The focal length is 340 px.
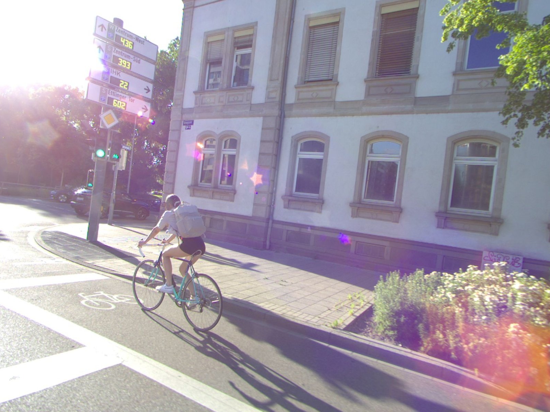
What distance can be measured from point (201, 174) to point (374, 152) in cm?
687

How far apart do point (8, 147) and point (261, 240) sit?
57380 mm

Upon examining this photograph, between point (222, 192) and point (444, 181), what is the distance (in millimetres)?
7422

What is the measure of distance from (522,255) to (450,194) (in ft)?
7.06

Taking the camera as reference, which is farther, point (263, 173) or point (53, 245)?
point (263, 173)

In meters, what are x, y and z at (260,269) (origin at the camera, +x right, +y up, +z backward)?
(-0.33, -1.44, -7.98)

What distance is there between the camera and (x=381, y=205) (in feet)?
32.5

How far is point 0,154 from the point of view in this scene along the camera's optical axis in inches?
2172

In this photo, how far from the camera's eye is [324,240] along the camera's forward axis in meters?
10.6

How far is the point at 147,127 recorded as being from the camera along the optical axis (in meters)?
28.5

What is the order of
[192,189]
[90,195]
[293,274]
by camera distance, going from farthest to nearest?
[90,195] > [192,189] > [293,274]

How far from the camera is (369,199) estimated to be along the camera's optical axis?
1016cm

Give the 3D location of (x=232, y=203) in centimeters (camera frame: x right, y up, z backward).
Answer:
(-154, 8, -1242)

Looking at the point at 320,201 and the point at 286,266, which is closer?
the point at 286,266

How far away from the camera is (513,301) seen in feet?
12.4

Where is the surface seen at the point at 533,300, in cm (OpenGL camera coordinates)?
(299, -105, -381)

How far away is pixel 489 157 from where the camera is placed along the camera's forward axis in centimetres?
857

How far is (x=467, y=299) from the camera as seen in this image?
4.43 m

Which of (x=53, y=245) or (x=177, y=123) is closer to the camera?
(x=53, y=245)

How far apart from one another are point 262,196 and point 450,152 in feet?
19.2

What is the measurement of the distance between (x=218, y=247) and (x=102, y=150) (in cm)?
701

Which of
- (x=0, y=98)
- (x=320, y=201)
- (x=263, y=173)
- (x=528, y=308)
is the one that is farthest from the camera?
(x=0, y=98)

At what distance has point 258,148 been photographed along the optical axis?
11997 millimetres
